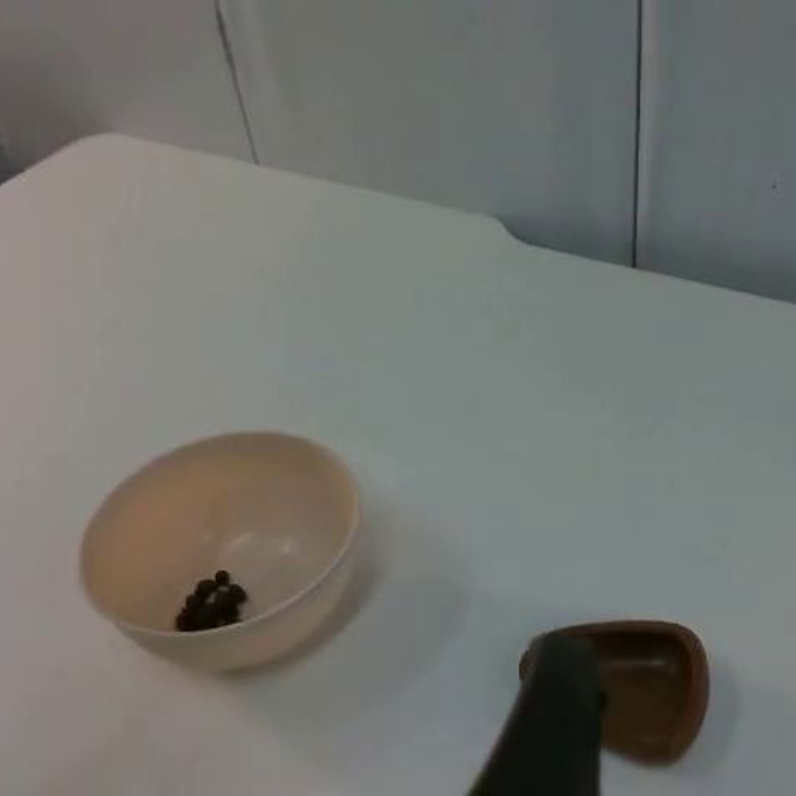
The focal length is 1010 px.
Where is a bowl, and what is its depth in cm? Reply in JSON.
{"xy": [262, 506], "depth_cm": 60.5}
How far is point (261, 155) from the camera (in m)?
0.976
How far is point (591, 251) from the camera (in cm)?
86.5
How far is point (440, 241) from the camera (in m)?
0.873
